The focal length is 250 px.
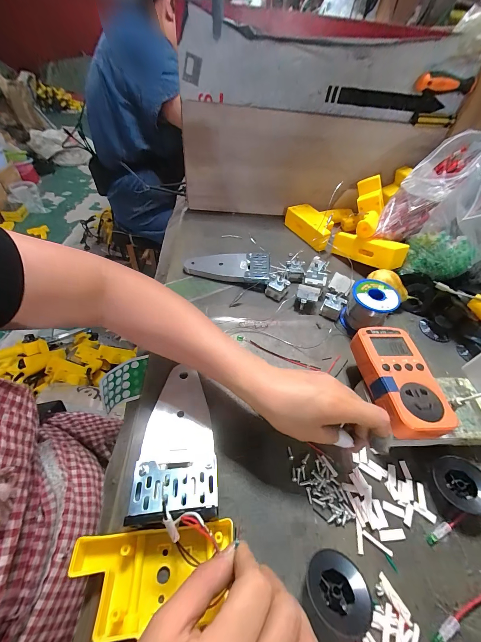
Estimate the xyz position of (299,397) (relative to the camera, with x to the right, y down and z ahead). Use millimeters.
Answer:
(52, 67, 223)

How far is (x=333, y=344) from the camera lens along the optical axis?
383mm

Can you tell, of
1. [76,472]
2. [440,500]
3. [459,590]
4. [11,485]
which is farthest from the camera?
[76,472]

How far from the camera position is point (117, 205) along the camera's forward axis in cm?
98.9

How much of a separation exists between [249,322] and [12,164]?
265.5 centimetres

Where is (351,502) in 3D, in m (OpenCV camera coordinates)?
(0.110, 0.179, 0.251)

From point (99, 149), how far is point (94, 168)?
4.19 inches

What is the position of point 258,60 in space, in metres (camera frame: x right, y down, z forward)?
(0.031, -0.450, 0.439)

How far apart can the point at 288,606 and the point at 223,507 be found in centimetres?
11.7

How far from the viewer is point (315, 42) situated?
1.378 feet

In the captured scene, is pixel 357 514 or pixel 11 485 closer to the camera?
pixel 11 485

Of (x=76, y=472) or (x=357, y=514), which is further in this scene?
(x=76, y=472)

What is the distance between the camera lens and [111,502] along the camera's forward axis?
0.814 feet

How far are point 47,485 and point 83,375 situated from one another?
0.617 metres

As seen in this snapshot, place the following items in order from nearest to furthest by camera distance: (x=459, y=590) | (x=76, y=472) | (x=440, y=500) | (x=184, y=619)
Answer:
(x=184, y=619) < (x=459, y=590) < (x=440, y=500) < (x=76, y=472)

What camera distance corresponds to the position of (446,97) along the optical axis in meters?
0.474

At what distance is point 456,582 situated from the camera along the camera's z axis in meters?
0.222

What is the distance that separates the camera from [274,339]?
1.264 ft

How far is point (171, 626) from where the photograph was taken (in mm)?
139

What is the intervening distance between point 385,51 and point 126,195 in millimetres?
847

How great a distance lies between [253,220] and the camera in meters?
0.616

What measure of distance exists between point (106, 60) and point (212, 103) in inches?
23.47

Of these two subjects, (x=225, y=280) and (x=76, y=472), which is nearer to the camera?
(x=76, y=472)
